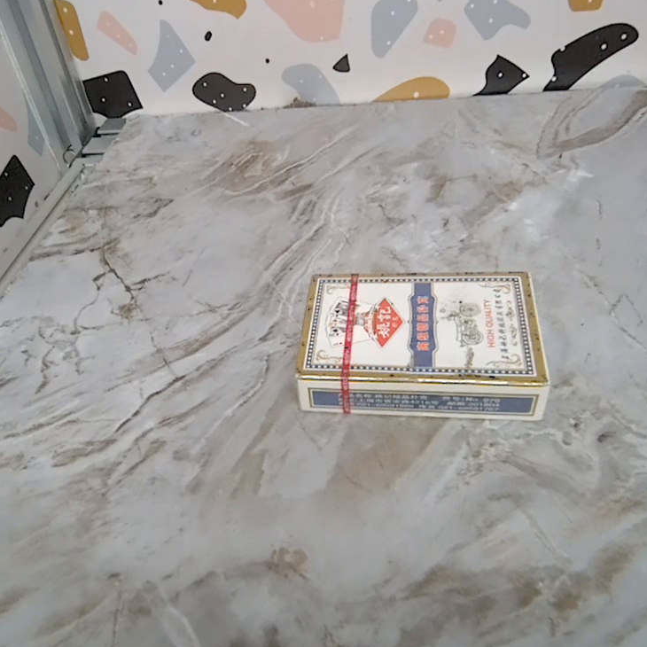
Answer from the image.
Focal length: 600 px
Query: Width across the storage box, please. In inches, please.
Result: Around 2.3 inches across.
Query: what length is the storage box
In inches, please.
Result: Around 3.4 inches long.
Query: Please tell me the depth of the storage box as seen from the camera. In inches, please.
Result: Its depth is about 8.8 inches.
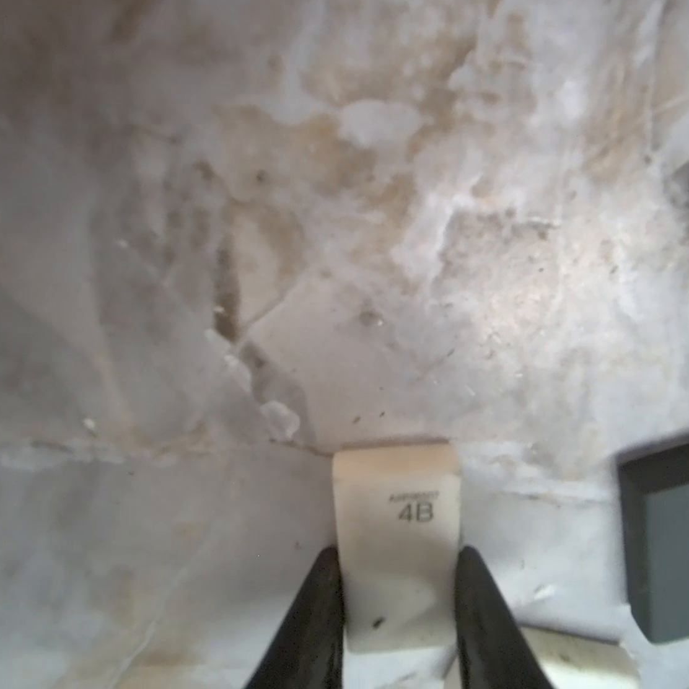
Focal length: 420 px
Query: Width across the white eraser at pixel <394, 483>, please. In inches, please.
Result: Around 0.9 inches across.
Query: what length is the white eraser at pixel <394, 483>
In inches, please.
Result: Around 1.6 inches long.
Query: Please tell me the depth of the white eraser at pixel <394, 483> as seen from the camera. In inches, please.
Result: Its depth is about 3.0 inches.
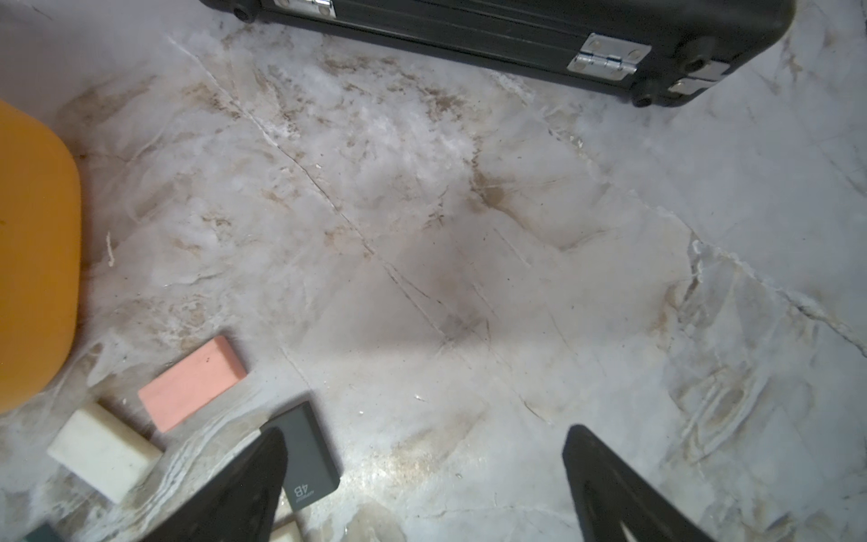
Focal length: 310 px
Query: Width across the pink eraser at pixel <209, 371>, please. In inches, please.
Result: Around 1.0 inches across.
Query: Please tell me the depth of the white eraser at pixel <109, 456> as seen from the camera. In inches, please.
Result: Its depth is about 5.9 inches.
